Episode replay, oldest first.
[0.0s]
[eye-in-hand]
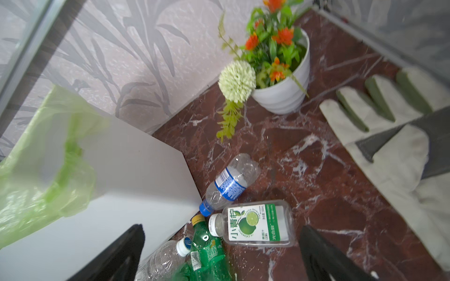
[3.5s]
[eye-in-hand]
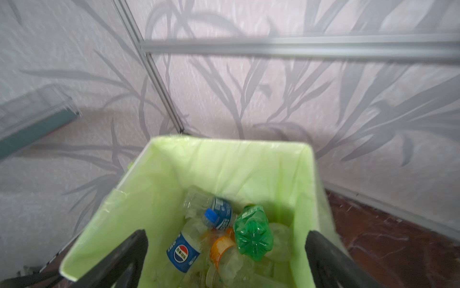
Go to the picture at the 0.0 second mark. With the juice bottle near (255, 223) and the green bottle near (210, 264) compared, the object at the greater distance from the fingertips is the green bottle.
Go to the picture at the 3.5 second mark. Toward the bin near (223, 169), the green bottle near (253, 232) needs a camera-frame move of 50 millimeters to the left, 92 millimeters up and 58 millimeters forward.
